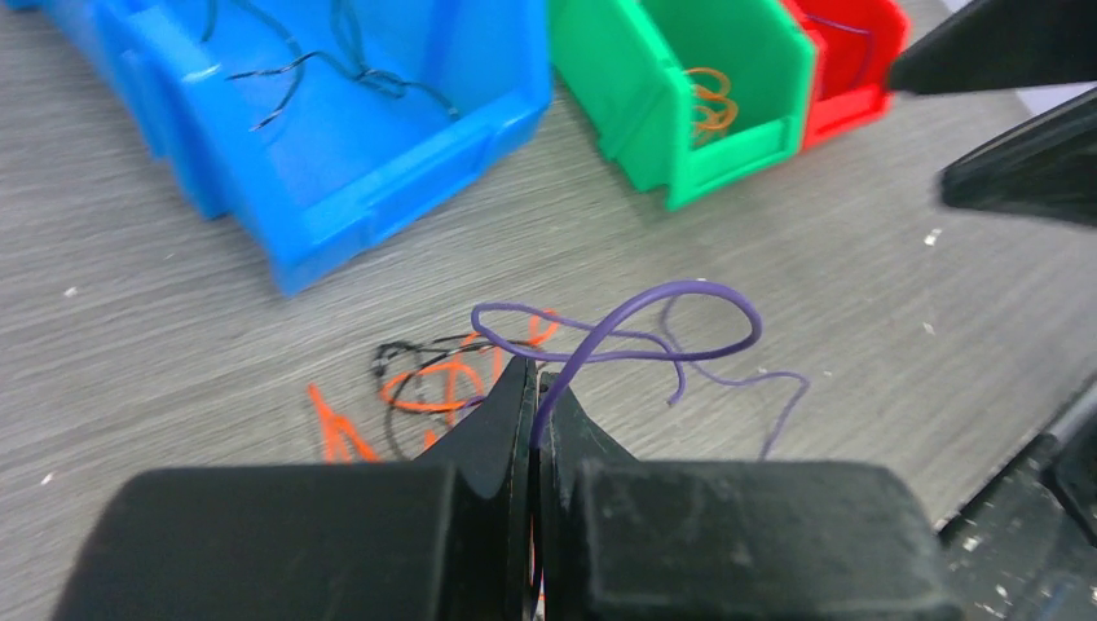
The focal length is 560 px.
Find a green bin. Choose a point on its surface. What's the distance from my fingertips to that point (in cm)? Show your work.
Where the fingertips would meet: pixel (536, 381), depth ≈ 14.9 cm
Green bin: pixel (630, 44), depth ≈ 29.2 cm
Forward = object depth − fingertip depth = 29.2 − 14.9 = 14.3 cm
Right of the fingertips ≈ 4.6 cm
Down from the fingertips ≈ -15.9 cm
Distance = √(forward² + right² + down²) = √(14.3² + 4.6² + (-15.9)²) = 21.9 cm
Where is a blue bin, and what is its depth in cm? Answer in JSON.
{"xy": [325, 177], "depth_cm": 27.4}
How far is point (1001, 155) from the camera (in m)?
0.164
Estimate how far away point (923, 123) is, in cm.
49.3
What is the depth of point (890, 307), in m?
0.385
